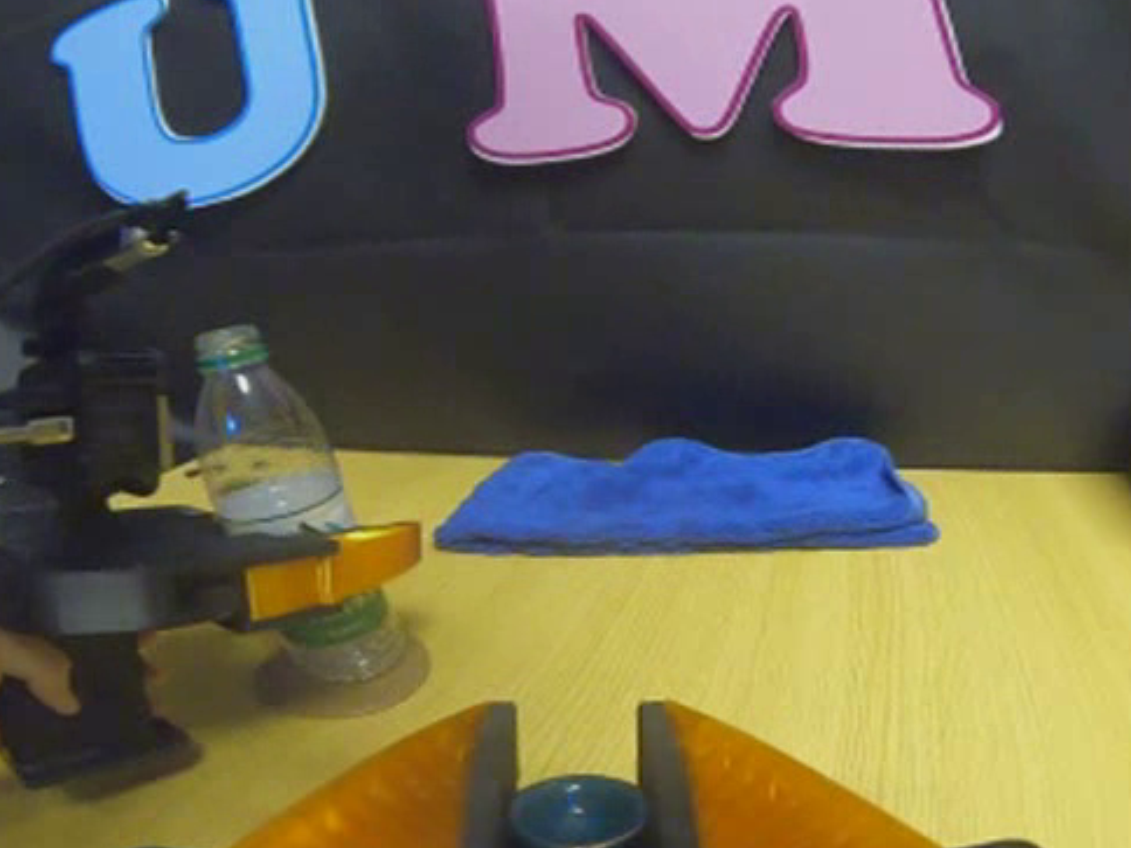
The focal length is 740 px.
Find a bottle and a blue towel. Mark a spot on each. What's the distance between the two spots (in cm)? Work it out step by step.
Bottle: pixel (272, 468), depth ~ 32.7 cm
Blue towel: pixel (688, 498), depth ~ 56.1 cm
Difference across the image ~ 23.0 cm
Depth difference = 56.1 - 32.7 = 23.4 cm
Total distance = sqrt(difference across the image**2 + depth difference**2) = sqrt(23.0**2 + 23.4**2) = 32.8 cm
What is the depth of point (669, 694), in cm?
37.4
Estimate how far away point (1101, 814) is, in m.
0.225
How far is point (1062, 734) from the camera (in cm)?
28.1
